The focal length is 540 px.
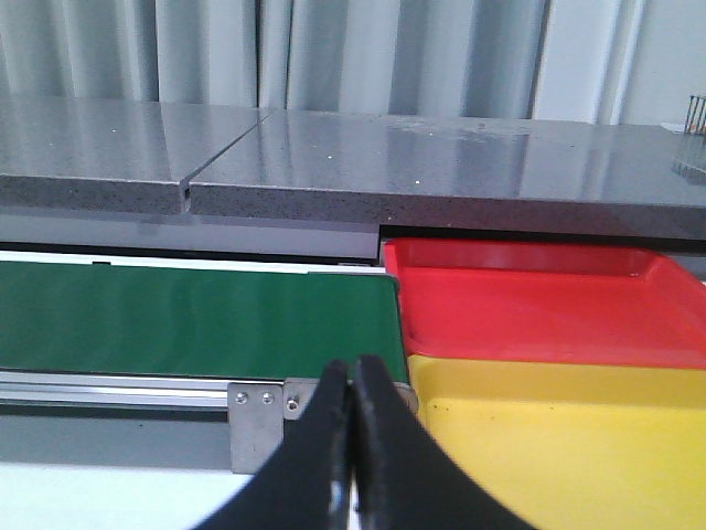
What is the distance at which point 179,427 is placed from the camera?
15.16 inches

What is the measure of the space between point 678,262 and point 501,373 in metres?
0.362

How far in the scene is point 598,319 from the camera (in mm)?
547

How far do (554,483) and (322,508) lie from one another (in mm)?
333

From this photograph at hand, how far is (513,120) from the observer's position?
1159 millimetres

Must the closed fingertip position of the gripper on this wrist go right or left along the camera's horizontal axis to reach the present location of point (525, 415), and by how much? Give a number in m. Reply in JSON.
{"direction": "right", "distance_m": 0.128}

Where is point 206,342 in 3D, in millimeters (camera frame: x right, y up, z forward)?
(-95, -60, 362)

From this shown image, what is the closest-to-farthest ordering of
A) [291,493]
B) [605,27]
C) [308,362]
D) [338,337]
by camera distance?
[291,493] → [308,362] → [338,337] → [605,27]

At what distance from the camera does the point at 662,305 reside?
1.910 feet

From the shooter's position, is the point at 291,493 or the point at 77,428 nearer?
the point at 291,493

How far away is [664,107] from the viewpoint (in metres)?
1.180

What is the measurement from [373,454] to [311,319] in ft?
1.047

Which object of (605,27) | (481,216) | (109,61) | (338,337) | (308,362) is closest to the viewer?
(308,362)

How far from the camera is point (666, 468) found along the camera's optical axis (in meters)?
0.361

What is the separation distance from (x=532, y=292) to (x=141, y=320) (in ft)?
1.342

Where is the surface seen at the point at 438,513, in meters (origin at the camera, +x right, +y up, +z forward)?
(0.010, -0.030, 0.062)

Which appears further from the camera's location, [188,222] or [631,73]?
[631,73]

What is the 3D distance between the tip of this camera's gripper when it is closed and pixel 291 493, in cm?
5.0

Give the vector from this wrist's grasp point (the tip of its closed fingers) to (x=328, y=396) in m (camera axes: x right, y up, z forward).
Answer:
(-0.007, 0.007, -0.022)

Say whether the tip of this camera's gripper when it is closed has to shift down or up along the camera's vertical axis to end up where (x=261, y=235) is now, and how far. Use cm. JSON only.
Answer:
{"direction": "up", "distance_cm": 5.1}

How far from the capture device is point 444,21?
1162 mm

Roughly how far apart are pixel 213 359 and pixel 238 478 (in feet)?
0.253

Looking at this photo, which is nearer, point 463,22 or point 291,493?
point 291,493

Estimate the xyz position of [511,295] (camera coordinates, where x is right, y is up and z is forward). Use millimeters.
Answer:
(175, -47, 590)

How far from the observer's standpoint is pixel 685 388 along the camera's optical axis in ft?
1.369

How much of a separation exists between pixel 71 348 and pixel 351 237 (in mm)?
356

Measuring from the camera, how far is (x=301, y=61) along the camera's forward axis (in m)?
1.164
